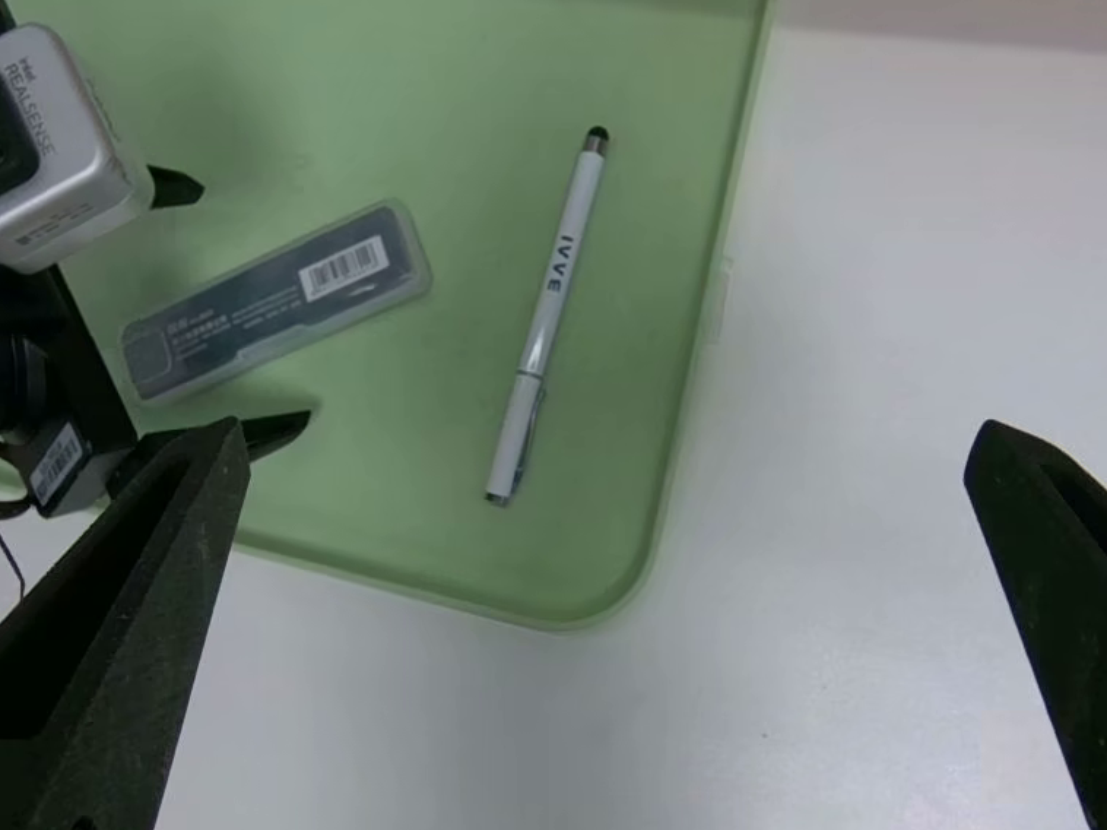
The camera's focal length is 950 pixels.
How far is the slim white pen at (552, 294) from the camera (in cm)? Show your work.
Actual span ≈ 13.9 cm
Edge pixels: (498, 504), (597, 127)
Span in the image = √((597 − 498)² + (504 − 127)²) = 390 px
Distance = focal length × actual span / span in the image = 950 × 13.9 / 390 = 33.9 cm
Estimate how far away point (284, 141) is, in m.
0.376
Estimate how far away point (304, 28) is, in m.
0.377
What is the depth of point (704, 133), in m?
0.336
